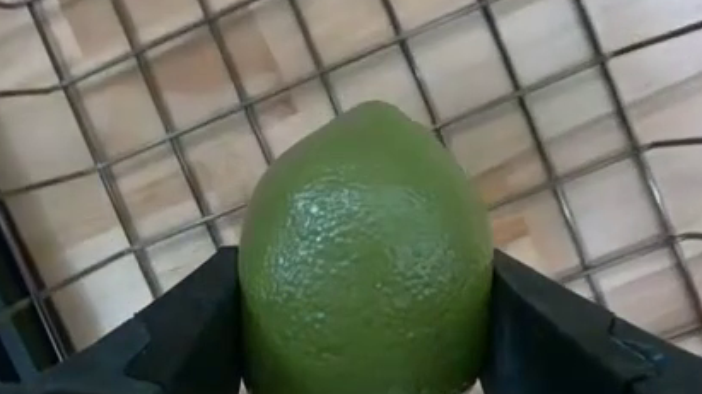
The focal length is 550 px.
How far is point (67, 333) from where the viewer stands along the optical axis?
0.578 ft

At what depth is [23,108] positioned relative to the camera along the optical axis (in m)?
0.167

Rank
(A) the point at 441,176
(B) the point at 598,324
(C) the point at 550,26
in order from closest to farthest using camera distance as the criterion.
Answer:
(B) the point at 598,324 → (A) the point at 441,176 → (C) the point at 550,26

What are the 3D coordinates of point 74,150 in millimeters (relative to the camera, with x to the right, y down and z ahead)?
(-88, -15, 169)

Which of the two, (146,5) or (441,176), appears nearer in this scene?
(441,176)

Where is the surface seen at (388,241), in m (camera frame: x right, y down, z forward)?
(0.006, 0.007, 0.089)

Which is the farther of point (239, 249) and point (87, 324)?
point (87, 324)

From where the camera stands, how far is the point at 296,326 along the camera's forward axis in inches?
3.44

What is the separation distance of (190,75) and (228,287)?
0.320ft

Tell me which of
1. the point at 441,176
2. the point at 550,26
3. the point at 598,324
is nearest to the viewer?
the point at 598,324

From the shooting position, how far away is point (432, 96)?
165mm

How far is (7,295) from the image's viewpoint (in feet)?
0.525

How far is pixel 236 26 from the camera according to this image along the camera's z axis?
0.163m

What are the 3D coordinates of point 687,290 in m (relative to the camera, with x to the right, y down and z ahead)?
(0.098, 0.027, 0.171)

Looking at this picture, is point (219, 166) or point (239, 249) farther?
point (219, 166)

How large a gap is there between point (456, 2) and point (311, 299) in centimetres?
11.0

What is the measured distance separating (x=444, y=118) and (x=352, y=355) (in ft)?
0.314

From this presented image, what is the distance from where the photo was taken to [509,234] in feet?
0.557

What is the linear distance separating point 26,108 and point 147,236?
56 millimetres

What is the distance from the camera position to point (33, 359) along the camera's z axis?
0.160 meters

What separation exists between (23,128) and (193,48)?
6.2 centimetres

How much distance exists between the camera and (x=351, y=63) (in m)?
0.164

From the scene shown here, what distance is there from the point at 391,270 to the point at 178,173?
0.338 ft
